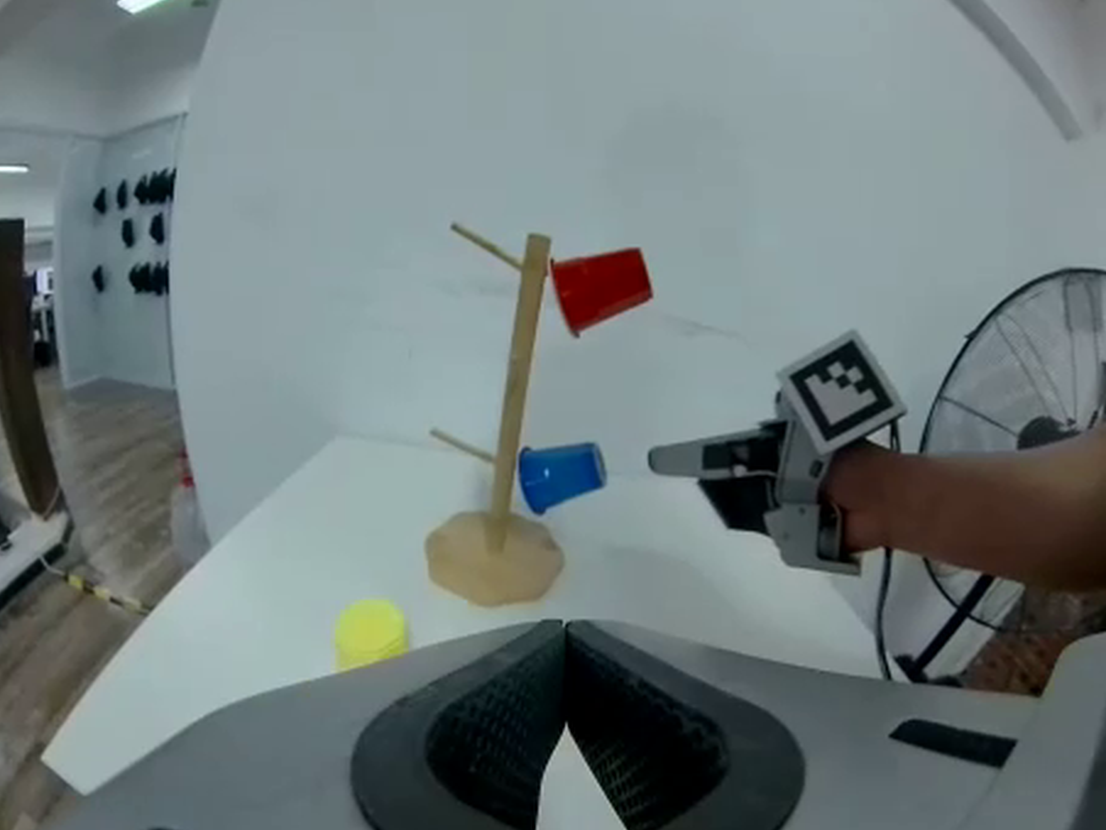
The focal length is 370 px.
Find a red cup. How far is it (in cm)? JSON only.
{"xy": [598, 287], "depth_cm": 28.7}
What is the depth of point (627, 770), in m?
0.075
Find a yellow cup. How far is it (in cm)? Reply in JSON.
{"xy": [368, 632], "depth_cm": 21.6}
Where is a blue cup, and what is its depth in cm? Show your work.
Position in the image: (554, 476)
Opposite edges: (519, 482), (605, 474)
Apparent size = sqrt((605 - 519)^2 + (482 - 474)^2) = 86 px
Actual size: about 8.4 cm
Depth = focal length * actual size / apparent size = 370 * 8.4 / 86 = 36.1 cm
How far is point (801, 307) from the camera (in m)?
0.575
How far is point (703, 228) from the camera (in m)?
0.525
